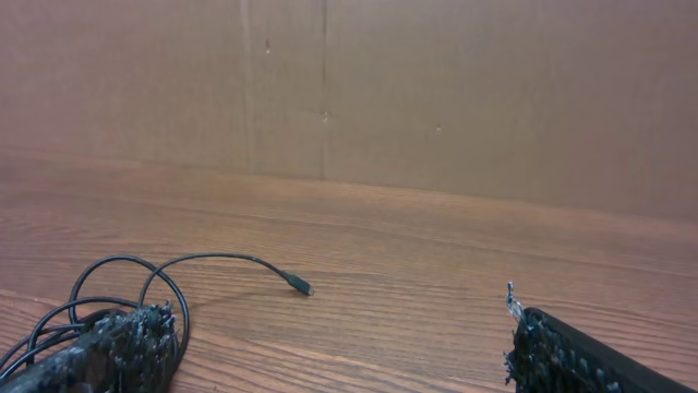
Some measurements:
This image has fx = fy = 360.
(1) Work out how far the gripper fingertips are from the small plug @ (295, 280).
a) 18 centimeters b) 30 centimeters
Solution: b
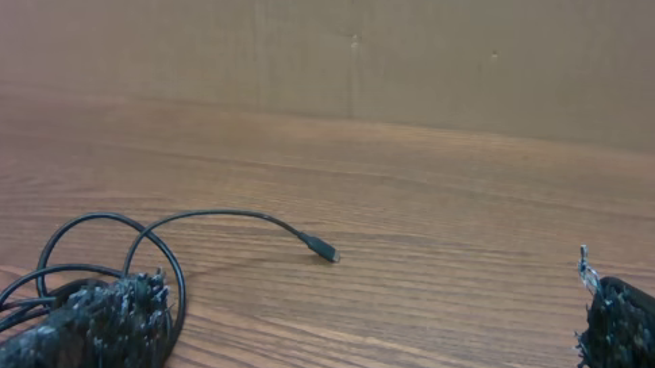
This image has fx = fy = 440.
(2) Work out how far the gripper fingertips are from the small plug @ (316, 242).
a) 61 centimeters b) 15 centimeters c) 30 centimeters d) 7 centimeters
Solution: c
